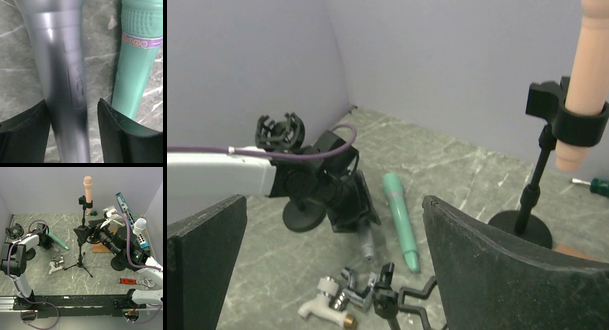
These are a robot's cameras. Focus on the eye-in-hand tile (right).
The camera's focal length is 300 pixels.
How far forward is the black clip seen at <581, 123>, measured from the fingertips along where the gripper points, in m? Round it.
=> 0.15
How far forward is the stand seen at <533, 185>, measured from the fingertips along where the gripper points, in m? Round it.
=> 0.19
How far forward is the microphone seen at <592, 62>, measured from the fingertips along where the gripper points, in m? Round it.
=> 0.17
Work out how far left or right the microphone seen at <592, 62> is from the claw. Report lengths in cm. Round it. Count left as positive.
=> -24
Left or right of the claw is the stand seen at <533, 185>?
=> right
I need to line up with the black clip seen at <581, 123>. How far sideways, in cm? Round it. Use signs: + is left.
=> -26
